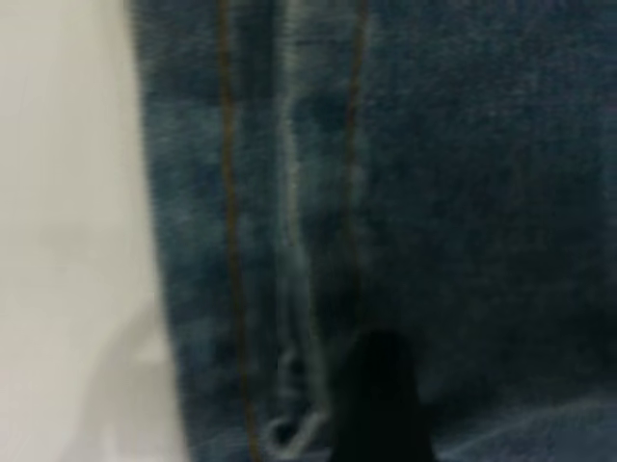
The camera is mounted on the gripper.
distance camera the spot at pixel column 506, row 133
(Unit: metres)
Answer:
I'd estimate 0.127 meters.
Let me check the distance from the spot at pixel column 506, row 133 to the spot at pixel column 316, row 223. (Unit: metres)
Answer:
It comes to 0.045 meters.
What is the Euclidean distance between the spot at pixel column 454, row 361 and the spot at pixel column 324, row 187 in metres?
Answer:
Somewhere around 0.048 meters.
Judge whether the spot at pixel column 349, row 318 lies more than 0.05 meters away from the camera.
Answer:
yes
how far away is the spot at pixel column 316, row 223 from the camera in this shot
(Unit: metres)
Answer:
Close to 0.127 meters.
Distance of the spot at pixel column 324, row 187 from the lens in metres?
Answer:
0.127 meters, roughly.
